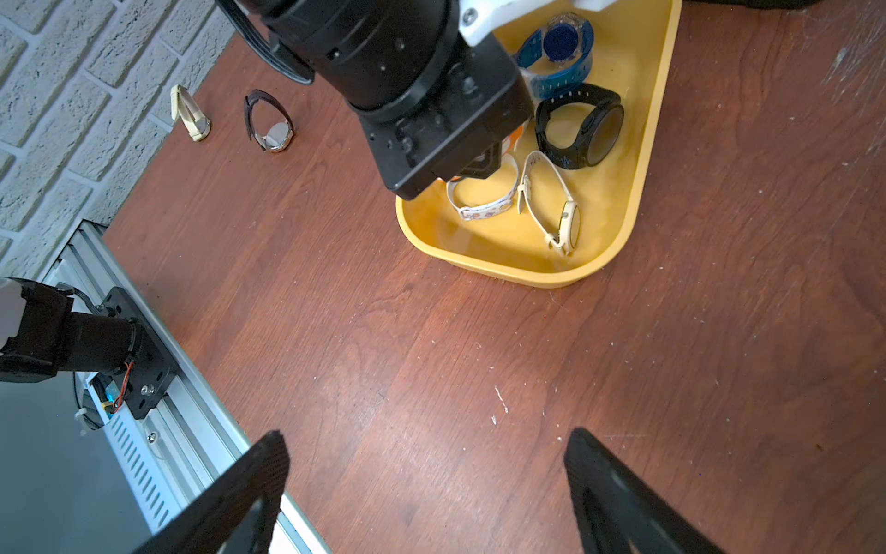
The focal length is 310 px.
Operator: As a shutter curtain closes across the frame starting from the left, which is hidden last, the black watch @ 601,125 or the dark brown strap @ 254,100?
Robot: the black watch
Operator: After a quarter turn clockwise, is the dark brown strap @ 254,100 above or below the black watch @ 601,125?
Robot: above
